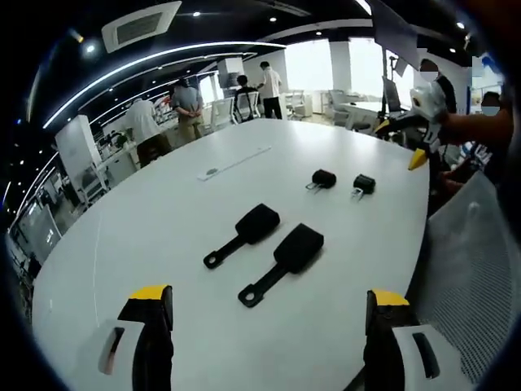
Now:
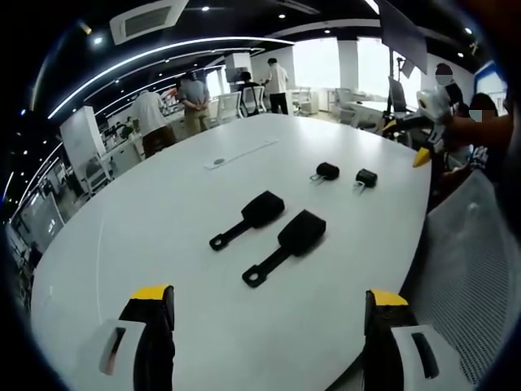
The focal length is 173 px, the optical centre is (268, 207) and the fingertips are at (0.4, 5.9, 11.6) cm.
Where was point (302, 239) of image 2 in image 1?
[299, 256]
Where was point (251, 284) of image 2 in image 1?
[248, 304]
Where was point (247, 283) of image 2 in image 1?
[244, 303]
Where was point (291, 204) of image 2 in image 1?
[286, 215]
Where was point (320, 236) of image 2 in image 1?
[317, 250]
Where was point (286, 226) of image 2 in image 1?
[282, 242]
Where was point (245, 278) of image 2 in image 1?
[241, 299]
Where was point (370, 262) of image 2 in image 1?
[371, 274]
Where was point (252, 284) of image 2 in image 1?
[249, 304]
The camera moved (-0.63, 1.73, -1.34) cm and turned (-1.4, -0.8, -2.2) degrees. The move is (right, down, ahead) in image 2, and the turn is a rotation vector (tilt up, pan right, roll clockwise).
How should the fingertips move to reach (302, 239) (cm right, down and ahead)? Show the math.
In image 1: (299, 256)
Lens distortion: small
Corrected for the turn = (299, 256) rotated by (1.4, 0.8, 2.2) degrees = (299, 253)
Parallax in y = 253 - 239 = 14 px
Pixels from centre = 253 - 207 = 46 px
Depth = (focal length × move down - pixels from centre × move ahead) / parallax = (173 × 1.73 - 46 × (-1.34)) / 14 = (299.29 - (-61.64)) / 14 = 360.93 / 14 = 25.8 cm
Right of the camera = (x - centre x) × depth / focal length = (302 - 268) × 25.8 / 173 = 5.1 cm
Down from the camera = (y - centre y) × depth / focal length = (239 - 207) × 25.8 / 173 = 4.8 cm
From the fingertips = (right, down, depth) - fingertips = (5.1, 4.8, 25.8) - (0.4, 5.9, 11.6) = (4.7, -1.1, 14.2) cm
Would closing now pinch that exact spot? no
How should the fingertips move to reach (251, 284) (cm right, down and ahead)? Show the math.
In image 1: (248, 304)
Lens distortion: too large to triangulate
Estimated depth ≈ 23.3 cm
Right of the camera ≈ -2.4 cm
Down from the camera ≈ 11.1 cm
From the fingertips = (right, down, depth) - fingertips = (-2.4, 11.1, 23.3) - (0.4, 5.9, 11.6) = (-2.8, 5.2, 11.7) cm
Would closing now pinch that exact spot? no
